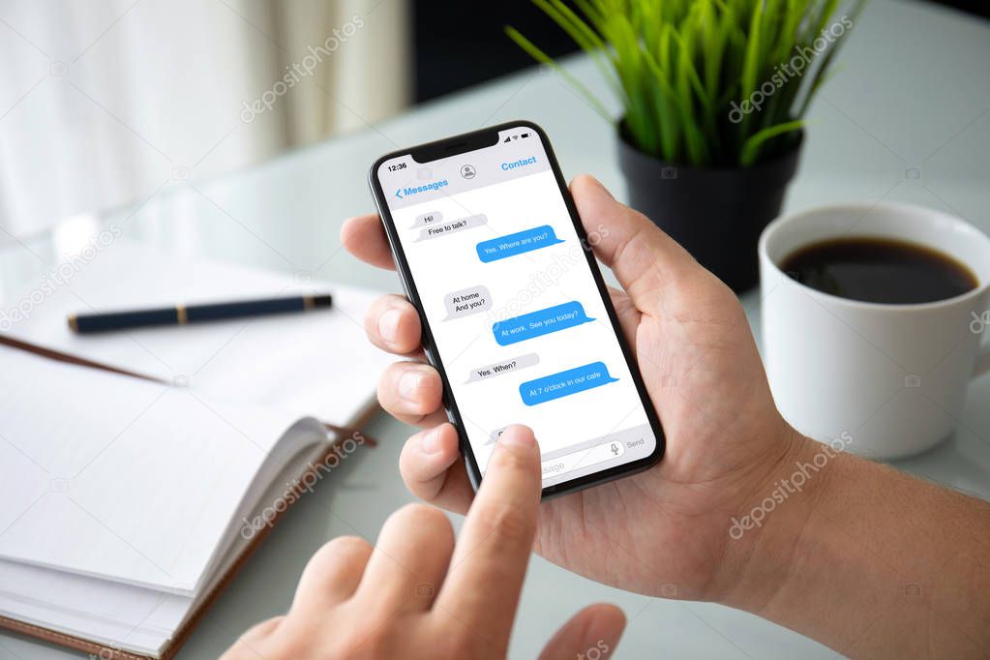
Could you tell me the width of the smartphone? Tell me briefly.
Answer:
It measures about 0.076 meters.
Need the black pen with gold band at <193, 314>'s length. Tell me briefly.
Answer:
I make the black pen with gold band at <193, 314> about 0.124 meters.
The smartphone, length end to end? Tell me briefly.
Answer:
It comes to about 0.148 meters.
